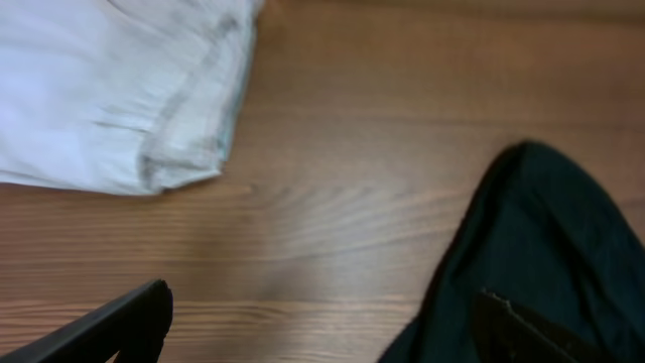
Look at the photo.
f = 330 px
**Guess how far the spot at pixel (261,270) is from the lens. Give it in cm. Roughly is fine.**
Somewhere near 34 cm.

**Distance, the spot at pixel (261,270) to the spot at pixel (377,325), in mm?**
I'd say 135 mm.

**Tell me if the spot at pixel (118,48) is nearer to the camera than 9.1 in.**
No

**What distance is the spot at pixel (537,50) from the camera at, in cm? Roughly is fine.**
Maybe 45 cm.

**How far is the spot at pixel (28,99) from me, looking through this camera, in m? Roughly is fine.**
Maybe 0.26 m.

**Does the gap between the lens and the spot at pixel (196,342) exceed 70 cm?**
No

